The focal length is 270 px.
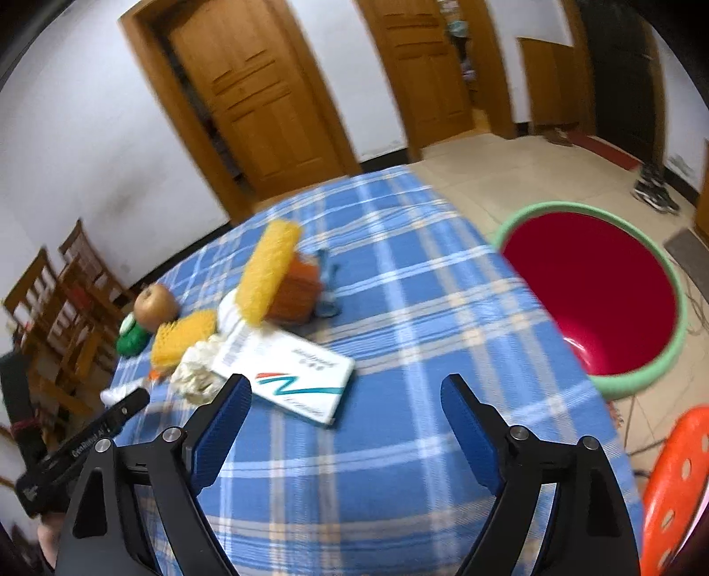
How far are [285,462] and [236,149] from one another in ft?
7.366

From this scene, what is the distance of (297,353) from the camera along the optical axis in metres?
0.182

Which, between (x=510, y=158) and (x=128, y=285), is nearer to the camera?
(x=510, y=158)

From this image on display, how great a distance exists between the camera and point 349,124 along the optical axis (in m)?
1.456

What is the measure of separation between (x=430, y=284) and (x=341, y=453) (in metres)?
0.150

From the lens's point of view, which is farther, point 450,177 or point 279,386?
point 450,177

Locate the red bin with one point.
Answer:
(594, 288)

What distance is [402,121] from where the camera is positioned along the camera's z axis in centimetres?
148.7

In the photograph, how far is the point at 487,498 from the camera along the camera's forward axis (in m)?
0.108

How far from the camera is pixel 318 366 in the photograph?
7.02 inches

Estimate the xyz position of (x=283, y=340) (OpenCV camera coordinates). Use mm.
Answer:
(-45, 26, 185)

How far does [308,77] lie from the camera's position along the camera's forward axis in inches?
49.56

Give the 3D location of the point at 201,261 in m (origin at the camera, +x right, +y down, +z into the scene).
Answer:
(-0.255, -0.073, 0.423)

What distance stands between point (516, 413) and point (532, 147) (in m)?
2.155

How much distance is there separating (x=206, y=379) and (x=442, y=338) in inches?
7.01

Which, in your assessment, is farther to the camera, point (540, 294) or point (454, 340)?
point (540, 294)

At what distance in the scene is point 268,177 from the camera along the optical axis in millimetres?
1962

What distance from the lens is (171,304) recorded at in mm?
319
